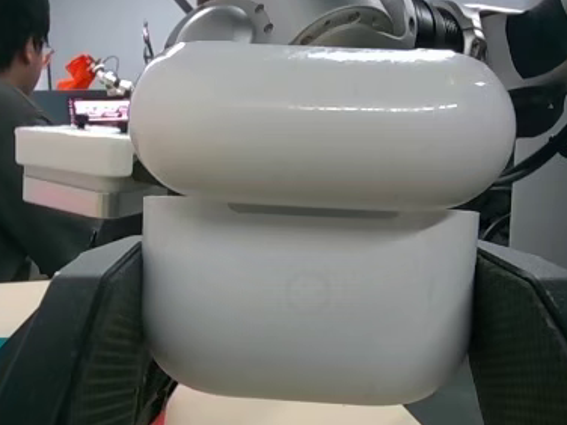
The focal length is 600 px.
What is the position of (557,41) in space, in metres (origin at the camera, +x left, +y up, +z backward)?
(-0.149, 0.093, -0.329)

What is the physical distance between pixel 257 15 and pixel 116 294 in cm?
20.3

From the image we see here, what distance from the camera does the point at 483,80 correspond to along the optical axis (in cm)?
8.1

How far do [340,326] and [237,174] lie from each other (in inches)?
1.01

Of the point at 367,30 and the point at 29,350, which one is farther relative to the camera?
the point at 367,30

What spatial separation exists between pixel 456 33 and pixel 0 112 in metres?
0.74

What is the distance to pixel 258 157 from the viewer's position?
0.08 m

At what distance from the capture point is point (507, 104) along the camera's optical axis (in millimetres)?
81

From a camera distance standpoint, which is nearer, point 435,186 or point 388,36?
point 435,186

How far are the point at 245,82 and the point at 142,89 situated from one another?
1.5cm

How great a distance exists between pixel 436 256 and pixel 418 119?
0.02 metres

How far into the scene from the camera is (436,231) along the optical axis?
3.32 inches

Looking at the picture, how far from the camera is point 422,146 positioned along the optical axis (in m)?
0.08

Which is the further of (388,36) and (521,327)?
(388,36)

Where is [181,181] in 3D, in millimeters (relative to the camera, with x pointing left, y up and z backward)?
(14, 4, -80)

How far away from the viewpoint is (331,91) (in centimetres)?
7.7

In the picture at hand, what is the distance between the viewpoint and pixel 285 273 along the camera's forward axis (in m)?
0.08

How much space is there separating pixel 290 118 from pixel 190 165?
14mm

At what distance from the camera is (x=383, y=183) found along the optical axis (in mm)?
78

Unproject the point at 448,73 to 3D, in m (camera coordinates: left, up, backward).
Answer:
(-0.022, 0.018, -0.080)

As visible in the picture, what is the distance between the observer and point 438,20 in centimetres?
32.8
